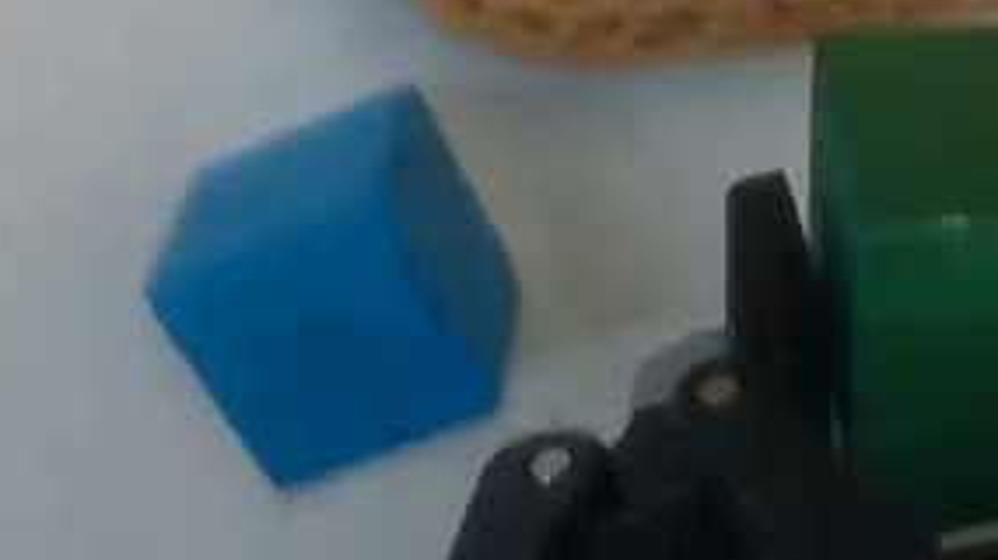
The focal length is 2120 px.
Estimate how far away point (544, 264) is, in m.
0.44
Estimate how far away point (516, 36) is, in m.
0.35
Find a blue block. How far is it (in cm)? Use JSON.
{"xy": [337, 292], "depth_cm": 38.3}
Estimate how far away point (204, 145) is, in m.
0.42
